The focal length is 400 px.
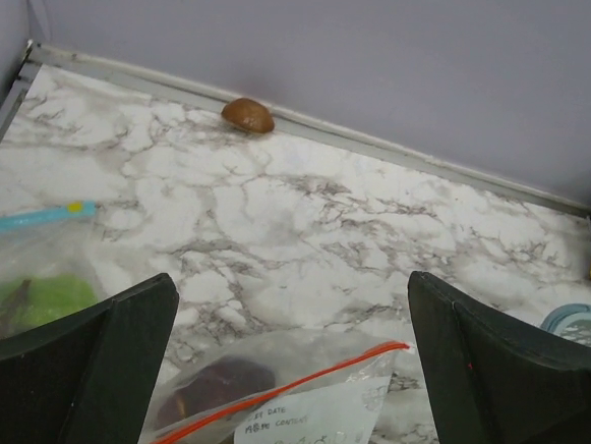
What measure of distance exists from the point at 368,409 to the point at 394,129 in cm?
43.5

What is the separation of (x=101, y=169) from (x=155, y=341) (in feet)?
1.391

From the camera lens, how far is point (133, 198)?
0.489 metres

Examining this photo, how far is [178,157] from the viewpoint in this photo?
0.527 metres

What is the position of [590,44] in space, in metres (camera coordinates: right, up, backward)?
(0.340, 0.205, -0.447)

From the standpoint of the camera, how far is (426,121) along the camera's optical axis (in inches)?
23.43

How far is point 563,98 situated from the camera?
520 millimetres

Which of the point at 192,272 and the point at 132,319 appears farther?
the point at 192,272

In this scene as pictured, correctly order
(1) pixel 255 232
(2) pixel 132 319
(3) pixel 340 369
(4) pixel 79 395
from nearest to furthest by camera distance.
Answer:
(4) pixel 79 395
(2) pixel 132 319
(3) pixel 340 369
(1) pixel 255 232

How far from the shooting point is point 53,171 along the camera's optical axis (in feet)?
1.559

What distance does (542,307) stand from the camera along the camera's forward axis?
0.591 metres

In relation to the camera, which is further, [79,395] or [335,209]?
[335,209]

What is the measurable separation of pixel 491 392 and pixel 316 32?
0.486 metres

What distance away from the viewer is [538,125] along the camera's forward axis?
57.1 centimetres

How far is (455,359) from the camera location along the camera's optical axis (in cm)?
10.3

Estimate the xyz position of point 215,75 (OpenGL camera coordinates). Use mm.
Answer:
(-113, 206, -573)

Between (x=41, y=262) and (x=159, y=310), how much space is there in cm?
37.8

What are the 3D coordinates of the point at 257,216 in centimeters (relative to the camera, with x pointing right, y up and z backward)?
(-4.8, 0.7, -52.3)

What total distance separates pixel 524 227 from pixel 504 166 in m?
0.108

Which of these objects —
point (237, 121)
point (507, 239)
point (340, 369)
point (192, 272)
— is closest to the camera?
point (340, 369)

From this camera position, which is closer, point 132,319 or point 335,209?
point 132,319

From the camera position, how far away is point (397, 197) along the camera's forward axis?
598 mm

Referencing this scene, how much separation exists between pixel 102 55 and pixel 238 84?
189 mm
